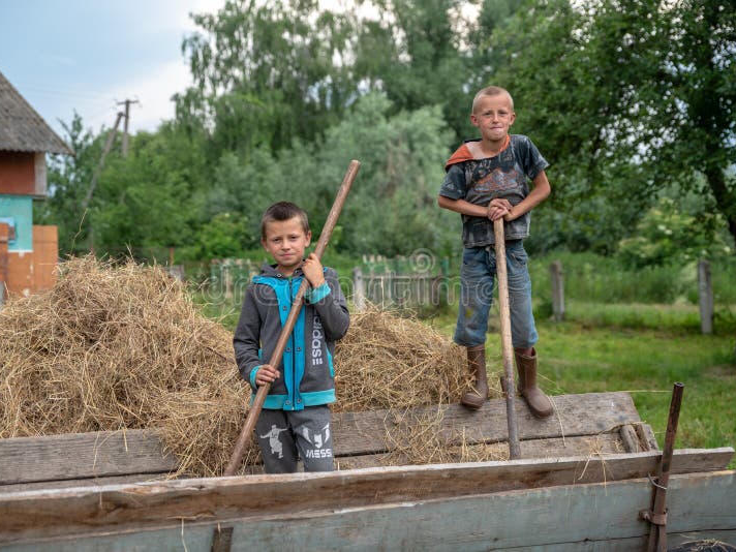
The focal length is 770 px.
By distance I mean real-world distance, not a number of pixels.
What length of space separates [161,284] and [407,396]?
5.75 ft

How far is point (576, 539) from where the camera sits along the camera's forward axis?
103 inches

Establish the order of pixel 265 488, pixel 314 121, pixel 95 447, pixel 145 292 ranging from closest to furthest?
pixel 265 488, pixel 95 447, pixel 145 292, pixel 314 121

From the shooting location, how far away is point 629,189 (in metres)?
8.74

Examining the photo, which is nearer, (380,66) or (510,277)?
(510,277)

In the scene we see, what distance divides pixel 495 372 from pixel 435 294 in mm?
7333

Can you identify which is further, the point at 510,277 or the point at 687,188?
the point at 687,188

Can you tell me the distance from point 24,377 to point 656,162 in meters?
7.10

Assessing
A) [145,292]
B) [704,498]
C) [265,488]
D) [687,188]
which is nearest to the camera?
[265,488]

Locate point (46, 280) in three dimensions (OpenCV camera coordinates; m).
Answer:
(-6.24, 0.09, 14.83)

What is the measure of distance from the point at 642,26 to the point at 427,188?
54.0 ft

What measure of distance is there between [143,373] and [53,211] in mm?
18799

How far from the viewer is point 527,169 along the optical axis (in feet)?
12.3

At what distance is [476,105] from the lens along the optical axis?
144 inches

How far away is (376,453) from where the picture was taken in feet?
11.6

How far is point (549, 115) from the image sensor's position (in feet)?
30.6

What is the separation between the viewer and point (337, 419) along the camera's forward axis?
3.54 metres

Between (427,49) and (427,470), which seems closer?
(427,470)

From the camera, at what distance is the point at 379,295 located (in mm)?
10573

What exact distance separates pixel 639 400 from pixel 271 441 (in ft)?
15.9

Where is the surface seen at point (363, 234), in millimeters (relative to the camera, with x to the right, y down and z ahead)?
(-139, -1241, 22828)

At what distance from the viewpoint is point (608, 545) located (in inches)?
104

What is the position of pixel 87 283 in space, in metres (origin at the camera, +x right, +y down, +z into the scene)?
(-1.57, 0.04, 4.29)
